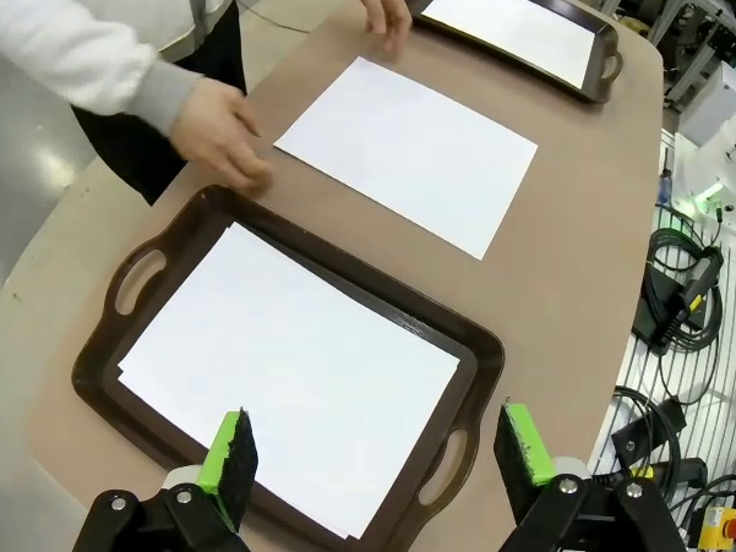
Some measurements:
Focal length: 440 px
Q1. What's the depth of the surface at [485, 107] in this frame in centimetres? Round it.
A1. Somewhere near 60 centimetres.

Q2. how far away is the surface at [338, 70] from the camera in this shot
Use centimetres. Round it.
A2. Depth: 60 centimetres.

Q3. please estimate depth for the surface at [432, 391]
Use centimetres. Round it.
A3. Roughly 44 centimetres from the viewpoint.

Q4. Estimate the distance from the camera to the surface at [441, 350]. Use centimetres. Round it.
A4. The depth is 46 centimetres.

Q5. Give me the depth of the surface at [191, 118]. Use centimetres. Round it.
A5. The surface at [191, 118] sits about 41 centimetres away.

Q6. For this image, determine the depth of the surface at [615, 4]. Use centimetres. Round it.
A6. That's 162 centimetres.

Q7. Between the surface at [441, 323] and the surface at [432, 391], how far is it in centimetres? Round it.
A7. About 7 centimetres, straight-line.

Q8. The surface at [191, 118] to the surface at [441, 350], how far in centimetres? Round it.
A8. ~36 centimetres

